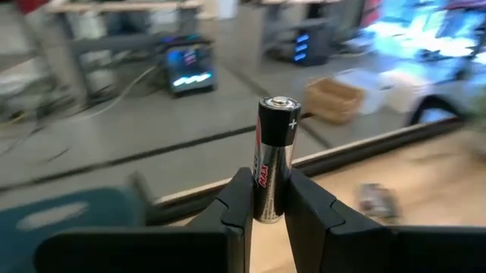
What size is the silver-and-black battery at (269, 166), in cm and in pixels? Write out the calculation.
True size ≈ 4.7 cm
Edges: (261, 221), (281, 96)
Size in the image = √((281 - 261)² + (221 - 96)²) = 127 px
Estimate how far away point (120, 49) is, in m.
2.37
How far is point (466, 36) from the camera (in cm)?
331.8
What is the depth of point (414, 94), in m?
2.26
